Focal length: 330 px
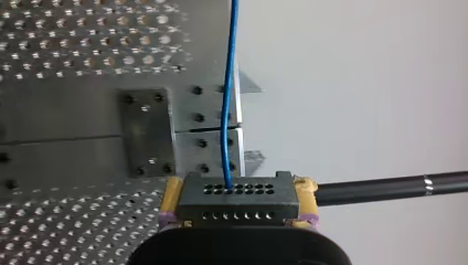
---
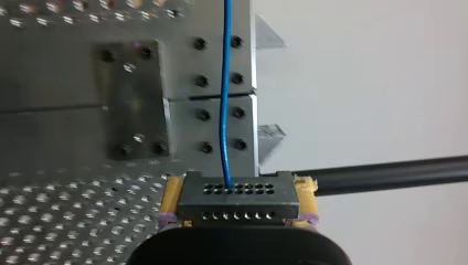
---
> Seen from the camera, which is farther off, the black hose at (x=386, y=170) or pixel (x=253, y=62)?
the black hose at (x=386, y=170)
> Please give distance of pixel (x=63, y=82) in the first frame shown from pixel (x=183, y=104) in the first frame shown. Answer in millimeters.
126 millimeters
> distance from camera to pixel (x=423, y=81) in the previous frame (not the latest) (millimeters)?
416 millimeters
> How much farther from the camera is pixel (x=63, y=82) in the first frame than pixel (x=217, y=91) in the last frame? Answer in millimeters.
66 millimeters
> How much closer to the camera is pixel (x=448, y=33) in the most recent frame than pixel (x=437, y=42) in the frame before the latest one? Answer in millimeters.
85 millimeters
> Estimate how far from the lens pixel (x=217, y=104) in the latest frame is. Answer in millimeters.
287 millimeters
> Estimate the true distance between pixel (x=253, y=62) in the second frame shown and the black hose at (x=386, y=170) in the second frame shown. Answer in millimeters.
191 millimeters
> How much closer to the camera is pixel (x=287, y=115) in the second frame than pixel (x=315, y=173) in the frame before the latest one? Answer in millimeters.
111 millimeters
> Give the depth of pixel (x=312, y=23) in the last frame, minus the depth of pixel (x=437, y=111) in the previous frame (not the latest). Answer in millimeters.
-123 millimeters
